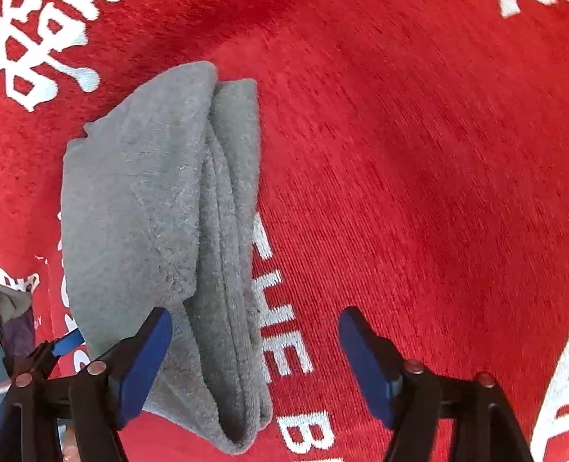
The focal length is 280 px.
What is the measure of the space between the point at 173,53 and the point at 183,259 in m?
0.200

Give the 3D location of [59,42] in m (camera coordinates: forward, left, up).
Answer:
(0.139, 0.193, 0.173)

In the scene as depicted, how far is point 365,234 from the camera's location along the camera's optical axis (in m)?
0.142

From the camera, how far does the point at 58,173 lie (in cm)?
28.2

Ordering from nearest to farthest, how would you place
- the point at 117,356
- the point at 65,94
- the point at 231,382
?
the point at 117,356 → the point at 231,382 → the point at 65,94

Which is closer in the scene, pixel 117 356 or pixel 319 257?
pixel 117 356

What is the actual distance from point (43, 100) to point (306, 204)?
291 mm

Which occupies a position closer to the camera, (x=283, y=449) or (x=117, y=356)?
(x=117, y=356)

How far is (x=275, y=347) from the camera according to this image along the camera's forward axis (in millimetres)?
154

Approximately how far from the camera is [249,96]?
0.177 metres

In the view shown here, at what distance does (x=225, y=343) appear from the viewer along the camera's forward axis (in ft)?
0.453

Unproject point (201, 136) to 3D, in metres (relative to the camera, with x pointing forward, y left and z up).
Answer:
(0.158, 0.050, 0.058)

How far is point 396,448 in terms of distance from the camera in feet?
0.153

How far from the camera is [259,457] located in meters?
0.145

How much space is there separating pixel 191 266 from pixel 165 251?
0.018 metres

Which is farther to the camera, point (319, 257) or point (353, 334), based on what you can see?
point (319, 257)

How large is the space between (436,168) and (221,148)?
0.421 feet

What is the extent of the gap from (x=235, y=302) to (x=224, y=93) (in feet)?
0.473

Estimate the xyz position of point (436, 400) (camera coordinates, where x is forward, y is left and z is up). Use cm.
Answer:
(5.9, -4.5, -4.7)

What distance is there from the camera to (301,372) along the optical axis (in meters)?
0.144

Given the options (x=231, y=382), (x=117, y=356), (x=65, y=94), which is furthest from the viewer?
(x=65, y=94)

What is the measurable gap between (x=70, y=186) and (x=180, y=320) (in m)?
0.204

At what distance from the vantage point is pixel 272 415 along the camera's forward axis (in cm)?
14.4
